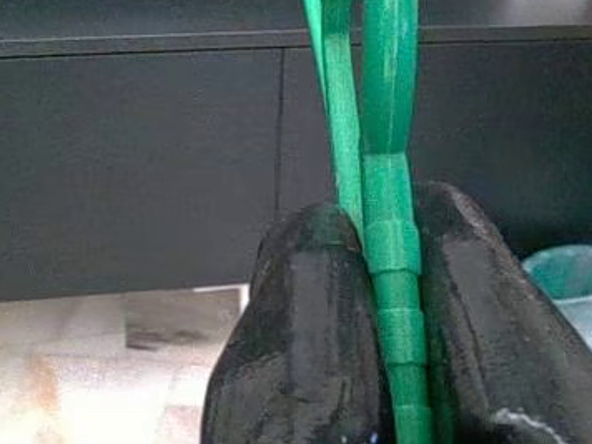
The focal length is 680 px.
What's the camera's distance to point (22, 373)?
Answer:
Looks like 40.1 inches.
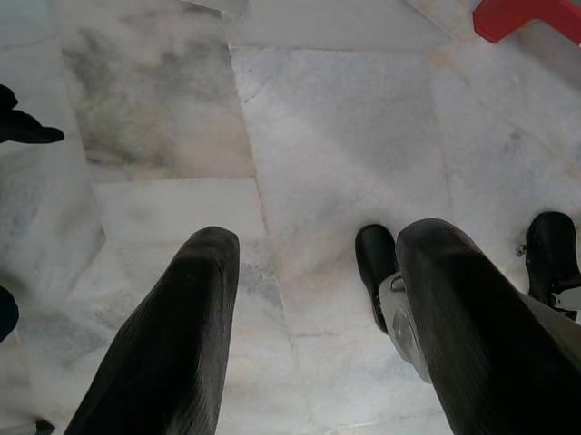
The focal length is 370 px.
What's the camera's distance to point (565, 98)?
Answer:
Looks like 24.0 inches.
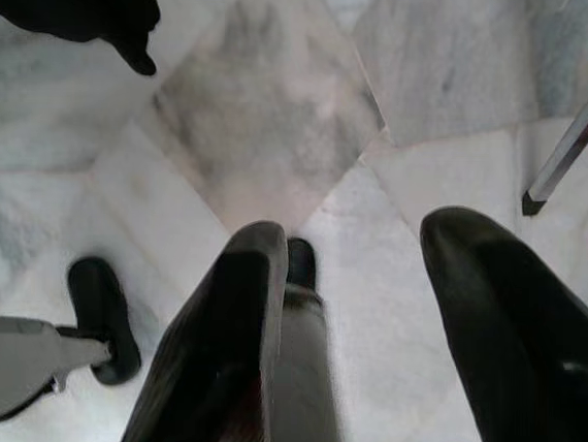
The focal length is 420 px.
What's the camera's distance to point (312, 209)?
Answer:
Looks like 25.2 inches.
